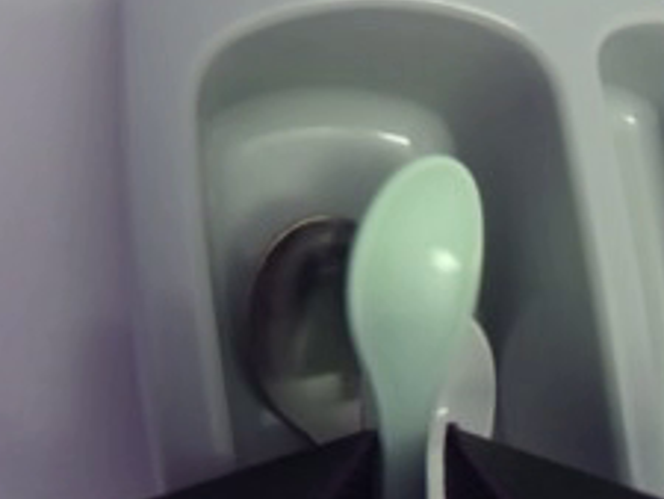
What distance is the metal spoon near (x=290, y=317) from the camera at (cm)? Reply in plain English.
From the lens, the metal spoon near (x=290, y=317) is about 11.1cm away.
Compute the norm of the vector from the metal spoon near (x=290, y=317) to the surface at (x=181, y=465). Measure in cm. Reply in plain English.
The distance separating the metal spoon near (x=290, y=317) and the surface at (x=181, y=465) is roughly 3.3cm.
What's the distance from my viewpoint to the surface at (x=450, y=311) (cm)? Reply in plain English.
Relative to the camera, the surface at (x=450, y=311) sits at a depth of 10.6cm.
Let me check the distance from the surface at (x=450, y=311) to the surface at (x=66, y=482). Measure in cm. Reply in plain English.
The straight-line distance between the surface at (x=450, y=311) and the surface at (x=66, y=482) is 7.4cm.
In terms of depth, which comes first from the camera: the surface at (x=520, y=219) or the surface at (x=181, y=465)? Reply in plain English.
Measured from the camera, the closer of the surface at (x=520, y=219) and the surface at (x=181, y=465) is the surface at (x=181, y=465).
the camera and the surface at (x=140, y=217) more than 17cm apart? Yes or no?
no
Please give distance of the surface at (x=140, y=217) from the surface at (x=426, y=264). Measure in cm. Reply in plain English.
The surface at (x=140, y=217) and the surface at (x=426, y=264) are 4.5cm apart.
